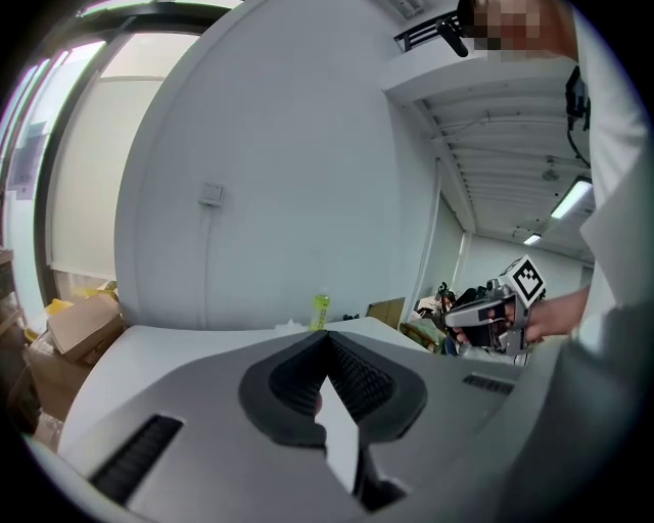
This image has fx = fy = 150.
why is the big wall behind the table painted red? It isn't red, that wall is white.
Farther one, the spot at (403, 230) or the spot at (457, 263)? spot at (457, 263)
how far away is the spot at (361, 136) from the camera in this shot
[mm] 760
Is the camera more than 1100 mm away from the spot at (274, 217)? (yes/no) no
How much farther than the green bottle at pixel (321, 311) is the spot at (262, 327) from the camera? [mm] 99
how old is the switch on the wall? Can't tell its age from a photo.
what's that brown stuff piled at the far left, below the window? Those are cardboard boxes.
